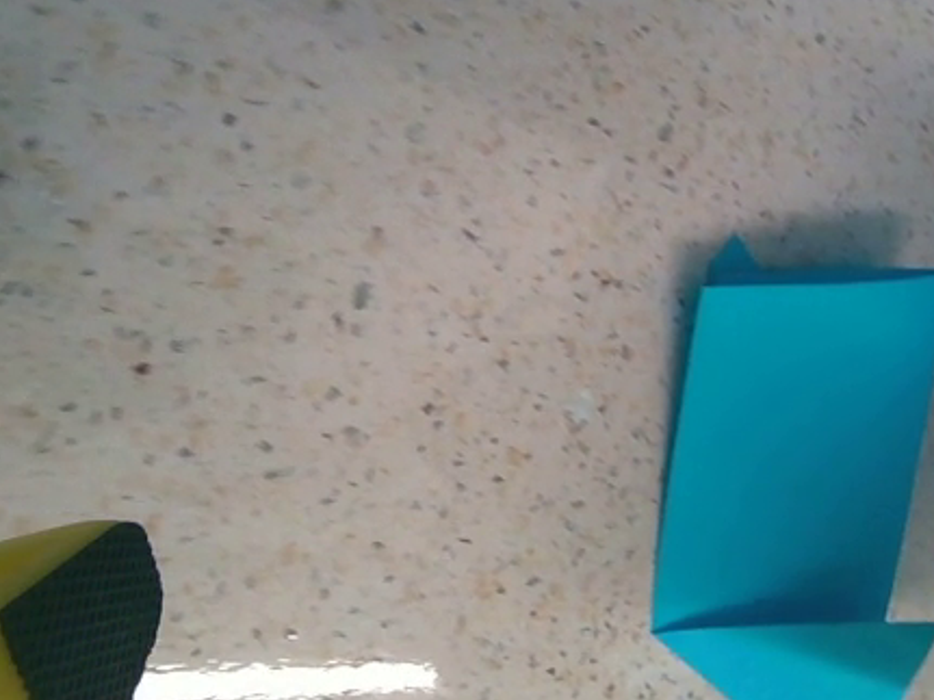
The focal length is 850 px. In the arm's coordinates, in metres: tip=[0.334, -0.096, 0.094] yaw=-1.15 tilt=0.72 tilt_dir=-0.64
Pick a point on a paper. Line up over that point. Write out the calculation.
Paper: at (813, 360)
Where the gripper would land: (292, 386)
Error right in the image ≈ 0.143 m
Error up in the image ≈ -0.016 m (measured parallel to the ground, though from here the point appears above the landing spot)
Image right, in the arm's axes = (cos(yaw), sin(yaw)) = (cos(-1.15), sin(-1.15)) = (0.408, -0.913)
Image up, in the arm's axes = (-sin(yaw), cos(yaw)) = (0.913, 0.408)
Move = error right × image right + error up × image up = 0.143 × (0.408, -0.913) + (-0.016) × (0.913, 0.408) = (0.044, -0.137) m
Target = tip + move = (0.334, -0.096) + (0.044, -0.137) = (0.378, -0.233) m
Distance to move = √(0.044² + (-0.137)²) = 0.144 m
Already lined up (within 0.02 m)? 0.144 ≥ 0.02, so no
